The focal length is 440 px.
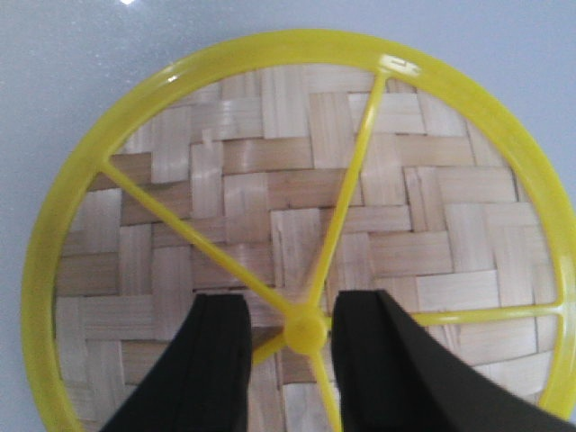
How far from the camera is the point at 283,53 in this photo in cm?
17.5

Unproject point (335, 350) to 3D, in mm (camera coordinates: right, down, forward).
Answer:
(12, 36, 110)

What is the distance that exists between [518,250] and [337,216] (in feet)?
0.235

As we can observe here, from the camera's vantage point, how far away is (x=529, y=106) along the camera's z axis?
0.649ft

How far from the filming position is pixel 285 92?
171mm

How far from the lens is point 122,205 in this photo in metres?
0.169

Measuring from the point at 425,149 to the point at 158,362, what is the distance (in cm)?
12.5

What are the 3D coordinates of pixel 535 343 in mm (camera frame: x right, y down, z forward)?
(95, 52, 169)

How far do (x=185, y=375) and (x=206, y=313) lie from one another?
0.81 inches

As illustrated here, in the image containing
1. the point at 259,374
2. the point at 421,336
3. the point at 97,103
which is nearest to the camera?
the point at 421,336

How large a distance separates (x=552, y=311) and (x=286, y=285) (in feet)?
0.338

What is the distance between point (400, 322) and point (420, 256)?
7.2 cm

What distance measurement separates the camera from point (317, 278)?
0.154 m

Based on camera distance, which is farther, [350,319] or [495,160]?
[495,160]

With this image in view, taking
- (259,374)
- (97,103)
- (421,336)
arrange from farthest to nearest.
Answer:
(97,103) > (259,374) > (421,336)

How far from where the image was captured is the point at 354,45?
176 mm

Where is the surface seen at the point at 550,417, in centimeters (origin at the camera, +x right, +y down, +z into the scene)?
(3.9, 3.1, 6.5)

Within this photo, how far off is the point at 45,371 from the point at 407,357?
5.96 inches

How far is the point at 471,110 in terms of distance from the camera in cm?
17.5

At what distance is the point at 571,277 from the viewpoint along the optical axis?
0.172 m

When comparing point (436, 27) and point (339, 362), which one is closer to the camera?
point (339, 362)

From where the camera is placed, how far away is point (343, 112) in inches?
6.65

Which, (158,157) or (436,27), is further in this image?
(436,27)
